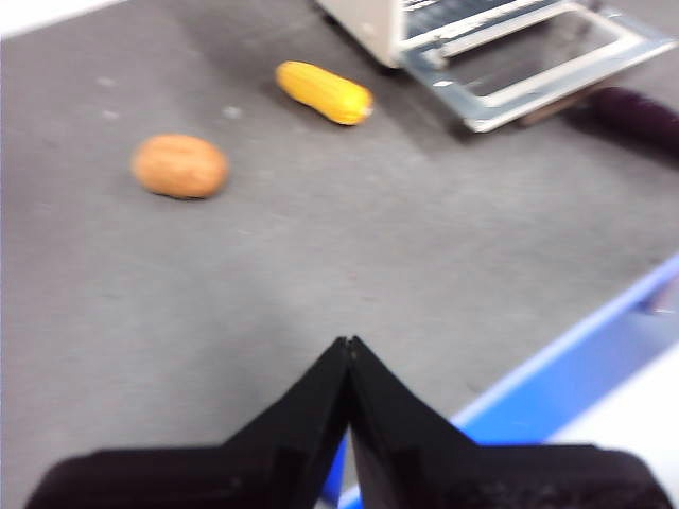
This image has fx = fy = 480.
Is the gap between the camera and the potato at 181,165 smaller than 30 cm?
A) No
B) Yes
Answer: A
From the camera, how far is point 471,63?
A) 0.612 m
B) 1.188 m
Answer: A
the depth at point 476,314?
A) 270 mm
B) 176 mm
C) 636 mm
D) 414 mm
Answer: D
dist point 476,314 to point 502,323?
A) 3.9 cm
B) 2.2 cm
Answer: B
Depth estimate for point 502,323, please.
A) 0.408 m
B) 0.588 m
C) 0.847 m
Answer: A
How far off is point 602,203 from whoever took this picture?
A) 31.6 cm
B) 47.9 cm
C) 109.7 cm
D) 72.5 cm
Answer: B
